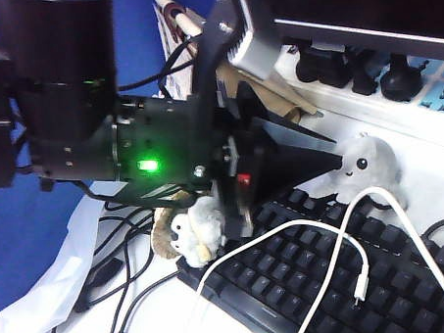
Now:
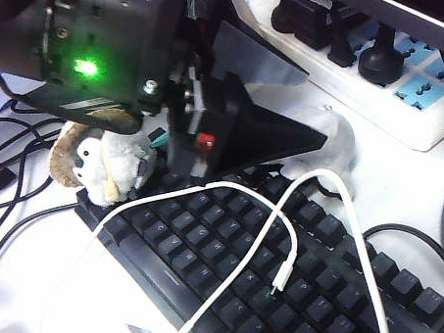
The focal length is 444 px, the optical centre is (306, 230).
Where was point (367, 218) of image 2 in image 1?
[423, 220]
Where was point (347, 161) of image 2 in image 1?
[393, 174]
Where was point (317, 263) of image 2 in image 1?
[389, 270]
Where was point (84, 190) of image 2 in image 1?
[182, 258]
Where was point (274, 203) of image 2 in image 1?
[338, 227]
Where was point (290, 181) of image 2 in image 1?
[346, 205]
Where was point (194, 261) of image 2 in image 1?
[284, 293]
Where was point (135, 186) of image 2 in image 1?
[222, 244]
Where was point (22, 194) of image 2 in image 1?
[131, 275]
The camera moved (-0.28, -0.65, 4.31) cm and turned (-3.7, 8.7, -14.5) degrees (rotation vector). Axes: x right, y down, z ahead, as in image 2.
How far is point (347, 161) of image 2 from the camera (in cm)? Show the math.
Match in image 1: (393, 174)
Lens distortion: small
With the camera's turn undone = (393, 174) rotated by (3.7, -8.7, 14.5) degrees = (340, 161)
Disparity in x = 340 - 347 = -7 px, too small to triangulate
Estimated depth ~ 35.4 cm
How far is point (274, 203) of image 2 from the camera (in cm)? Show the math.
Match in image 1: (338, 227)
Lens distortion: small
With the camera's turn undone = (338, 227) rotated by (3.7, -8.7, 14.5) degrees = (275, 198)
Disparity in y = 198 - 203 = -5 px, too small to triangulate
Estimated depth ~ 33.3 cm
